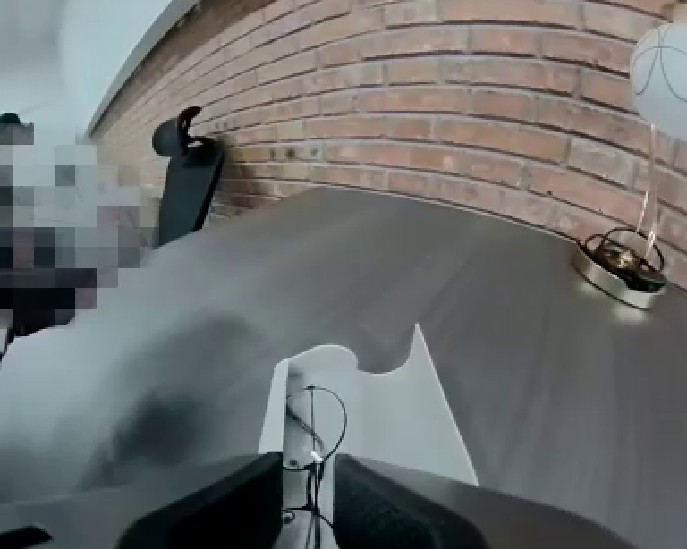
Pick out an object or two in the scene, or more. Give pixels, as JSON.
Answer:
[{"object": "glasses", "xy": [306, 492]}]

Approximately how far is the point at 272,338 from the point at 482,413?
6.83 inches

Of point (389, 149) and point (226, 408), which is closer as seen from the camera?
point (226, 408)

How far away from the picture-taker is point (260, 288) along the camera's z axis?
0.972ft

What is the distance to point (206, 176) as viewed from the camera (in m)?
0.810

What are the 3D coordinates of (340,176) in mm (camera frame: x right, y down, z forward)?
(-4, -259, 714)

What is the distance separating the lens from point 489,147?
1.558 ft

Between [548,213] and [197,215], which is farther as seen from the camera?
[197,215]

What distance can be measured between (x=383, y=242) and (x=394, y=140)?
0.313m

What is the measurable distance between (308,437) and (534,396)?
6.49 inches

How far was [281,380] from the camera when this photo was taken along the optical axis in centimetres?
16.2

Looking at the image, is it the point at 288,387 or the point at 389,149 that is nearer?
the point at 288,387

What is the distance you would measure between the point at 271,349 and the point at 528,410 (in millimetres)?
202

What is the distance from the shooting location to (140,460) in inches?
4.61

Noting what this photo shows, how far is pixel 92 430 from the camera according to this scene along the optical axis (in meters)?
0.129

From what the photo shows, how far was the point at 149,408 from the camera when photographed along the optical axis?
0.153m

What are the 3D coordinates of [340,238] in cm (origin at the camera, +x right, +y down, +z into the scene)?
(-0.4, -5.5, 41.7)

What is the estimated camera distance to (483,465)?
125 mm
